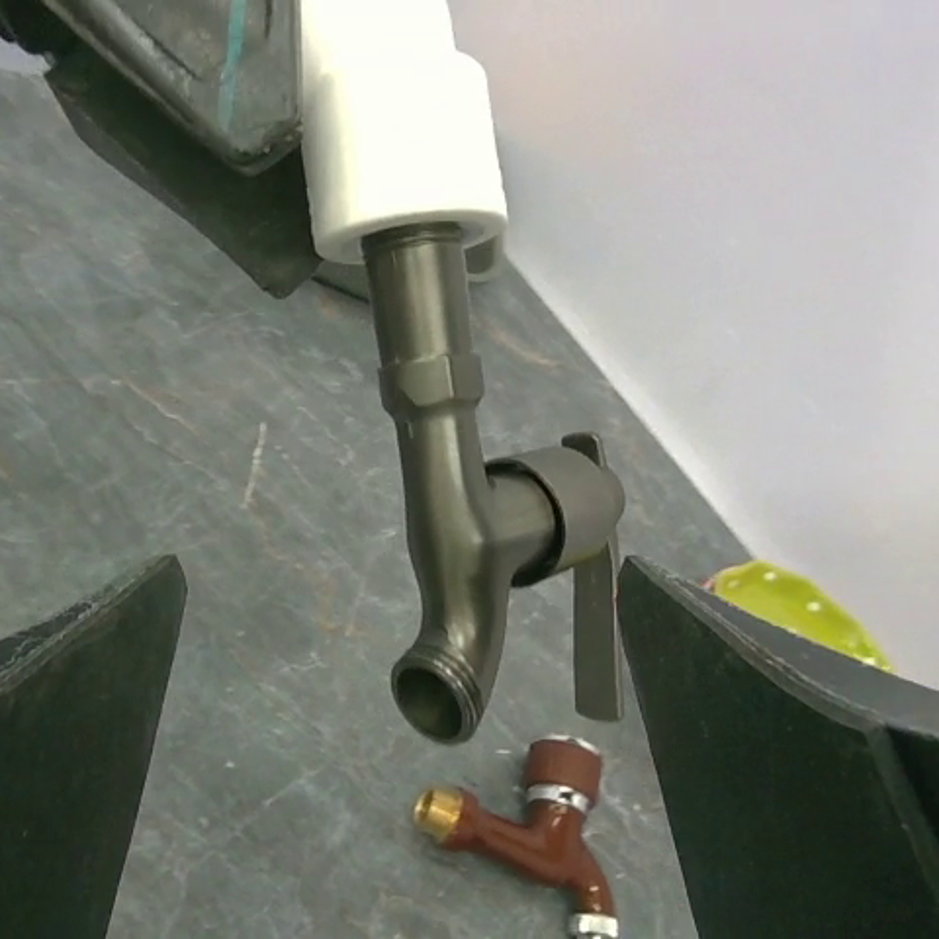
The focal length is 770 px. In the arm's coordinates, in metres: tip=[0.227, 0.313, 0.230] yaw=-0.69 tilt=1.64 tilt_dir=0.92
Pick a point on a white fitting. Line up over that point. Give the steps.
White fitting: at (398, 147)
Going straight down, the gripper lands at: (399, 577)
Gap right in the picture ≈ -0.031 m
Gap up in the picture ≈ 0.045 m
Picture right, in the arm's axes = (cos(yaw), sin(yaw)) = (cos(-0.69), sin(-0.69)) = (0.771, -0.637)
Picture up, in the arm's axes = (-sin(yaw), cos(yaw)) = (0.637, 0.771)
Move = gap right * picture right + gap up * picture up = -0.031 * (0.771, -0.637) + 0.045 * (0.637, 0.771) = (0.005, 0.054) m
Target = tip + move = (0.227, 0.313) + (0.005, 0.054) = (0.232, 0.367) m
Length of the move = sqrt(0.005^2 + 0.054^2) = 0.054 m
Lined up before the move (within 0.02 m)? 0.054 >= 0.02, so no
